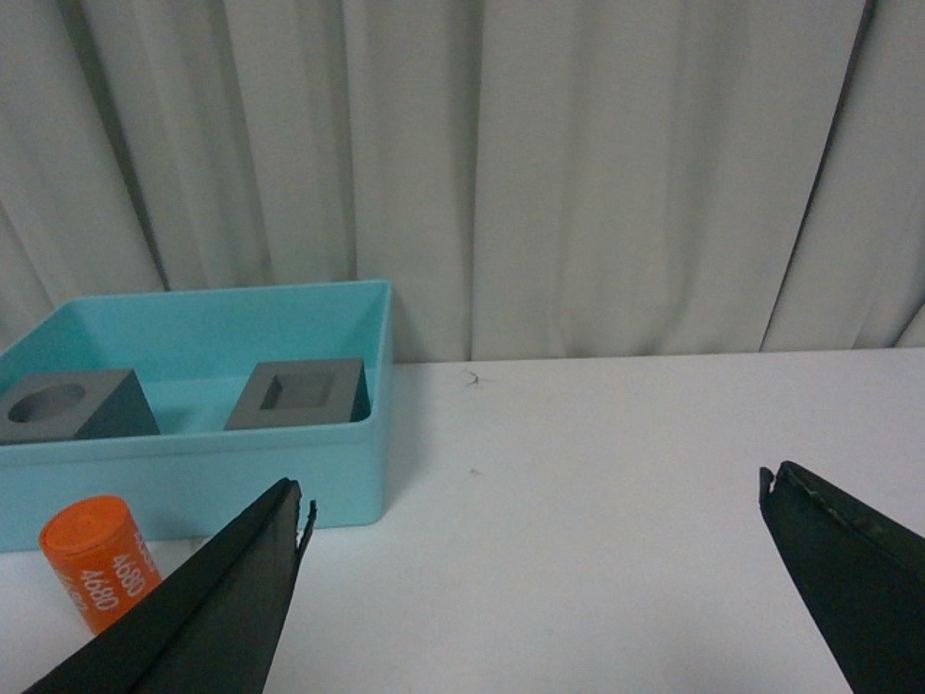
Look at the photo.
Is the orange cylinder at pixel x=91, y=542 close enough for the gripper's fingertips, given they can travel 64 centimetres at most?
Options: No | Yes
Yes
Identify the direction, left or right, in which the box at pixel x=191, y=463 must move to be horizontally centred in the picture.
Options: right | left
right
